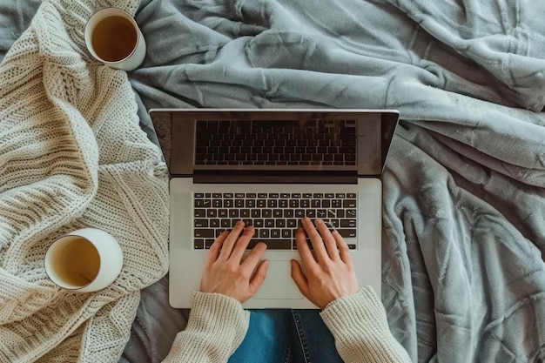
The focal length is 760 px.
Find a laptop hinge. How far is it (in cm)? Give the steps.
Position in the image: (273, 178)
Endpoints: (193, 178), (357, 178)
Span in the image = 357 - 193 = 164 px
Physical span ≈ 26.9 cm
Distance from the camera = focal length · physical span / span in the image = 760 · 26.9 / 164 = 124.7 cm
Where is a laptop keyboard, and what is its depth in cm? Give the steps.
Position in the image: (272, 215)
Endpoints: (195, 218), (355, 213)
Span in the image = √((355 - 195)² + (218 - 213)²) = 160 px
Physical span ≈ 26.7 cm
Distance from the camera = focal length · physical span / span in the image = 760 · 26.7 / 160 = 126.8 cm
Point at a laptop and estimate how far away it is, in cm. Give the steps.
Position in the image: (272, 187)
Endpoints: (170, 198), (379, 177)
Span in the image = √((379 - 170)² + (198 - 177)²) = 210 px
Physical span ≈ 34.7 cm
Distance from the camera = focal length · physical span / span in the image = 760 · 34.7 / 210 = 125.6 cm
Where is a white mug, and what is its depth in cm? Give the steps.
Position in the image: (84, 260)
Endpoints: (45, 266), (122, 254)
Span in the image = √((122 - 45)² + (266 - 254)²) = 78 px
Physical span ≈ 12.3 cm
Distance from the camera = focal length · physical span / span in the image = 760 · 12.3 / 78 = 119.8 cm
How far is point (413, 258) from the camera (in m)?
1.302
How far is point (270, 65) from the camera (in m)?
1.317
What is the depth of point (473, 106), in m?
1.267
